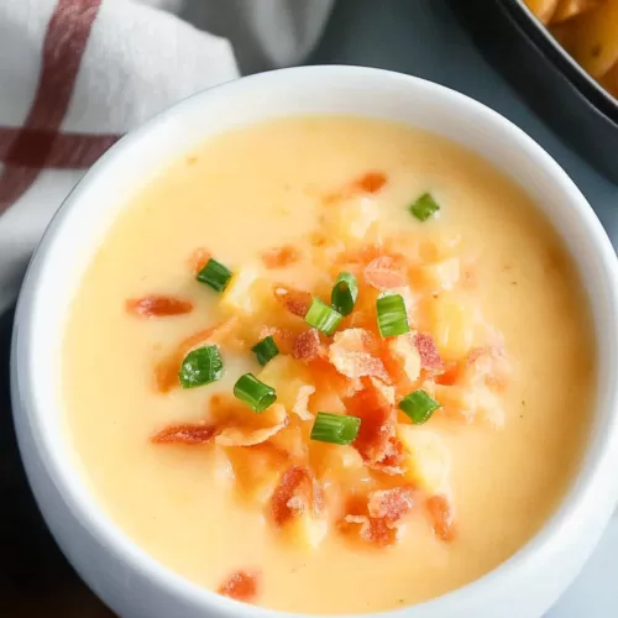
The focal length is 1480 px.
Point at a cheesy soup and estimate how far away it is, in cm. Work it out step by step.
Location: (329, 365)
Edge pixels: (66, 368), (592, 361)
Apparent span = √((592 − 66)² + (368 − 361)²) = 526 px
True span ≈ 11.0 cm
Distance from the camera = focal length × true span ÷ apparent span = 1480 × 11.0 ÷ 526 = 31.0 cm
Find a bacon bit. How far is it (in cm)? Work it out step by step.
Location: (377, 430)
Edge pixels: (367, 381), (389, 474)
Apparent span = √((389 − 367)² + (474 − 381)²) = 96 px
True span ≈ 1.9 cm
Distance from the camera = focal length × true span ÷ apparent span = 1480 × 1.9 ÷ 96 = 29.3 cm
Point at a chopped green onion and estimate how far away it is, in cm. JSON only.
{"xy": [335, 428], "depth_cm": 29.2}
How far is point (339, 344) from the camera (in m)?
0.30
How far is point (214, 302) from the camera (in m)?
0.32
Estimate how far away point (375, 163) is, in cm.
34.7
